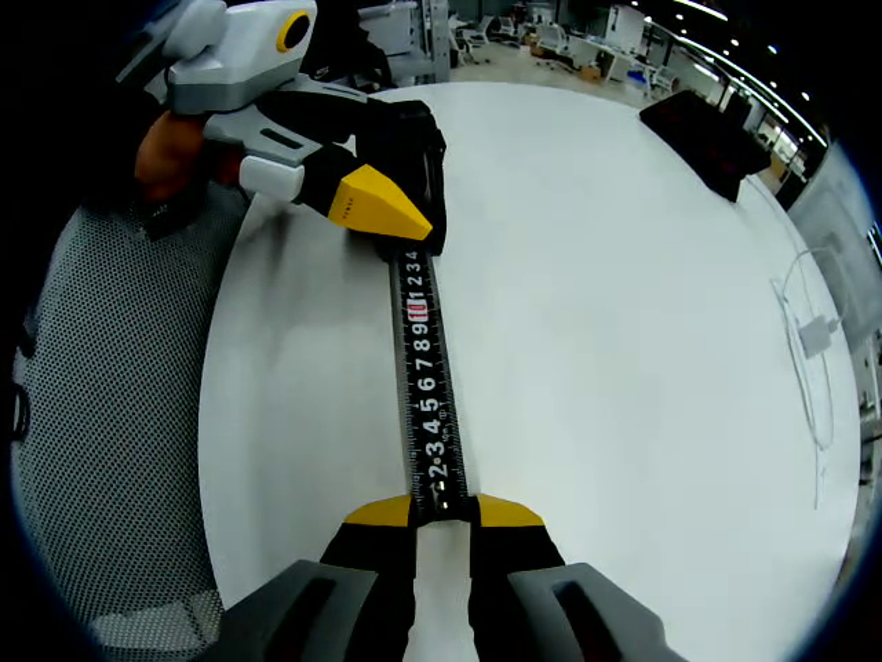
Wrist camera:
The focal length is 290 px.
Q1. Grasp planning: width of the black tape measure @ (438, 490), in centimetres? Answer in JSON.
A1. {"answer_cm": 2}

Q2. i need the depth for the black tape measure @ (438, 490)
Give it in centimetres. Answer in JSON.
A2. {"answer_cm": 11}

